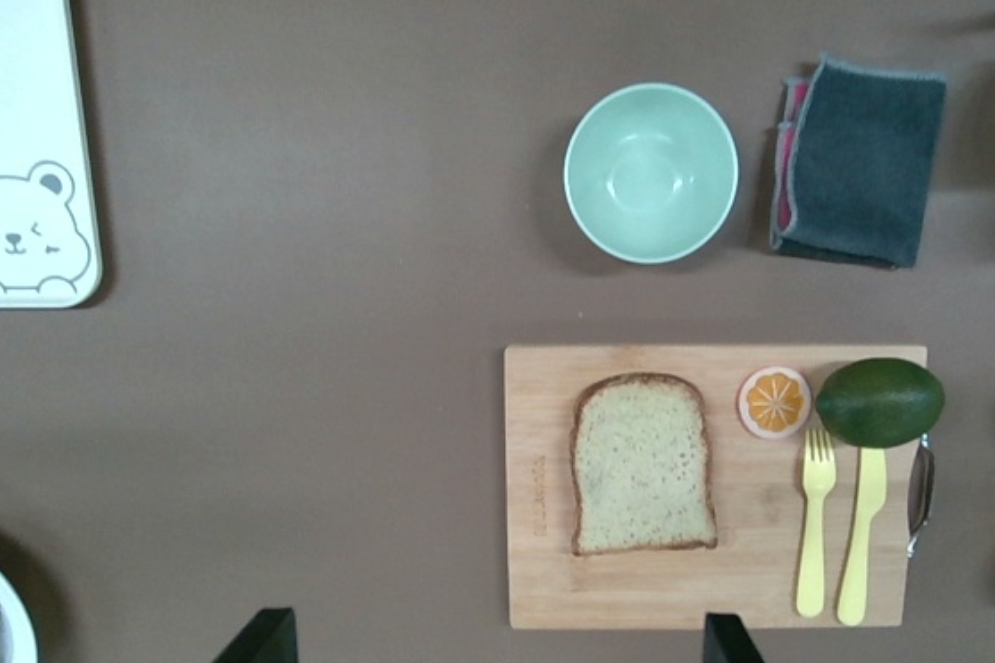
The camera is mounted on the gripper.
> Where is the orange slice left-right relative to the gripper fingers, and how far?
Right: 0.186 meters.
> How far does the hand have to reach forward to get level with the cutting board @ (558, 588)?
0.396 meters.
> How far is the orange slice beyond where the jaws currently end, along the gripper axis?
0.378 meters.
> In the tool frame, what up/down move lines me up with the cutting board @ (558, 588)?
Down: 0.163 meters.
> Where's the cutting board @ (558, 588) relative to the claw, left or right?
Right.
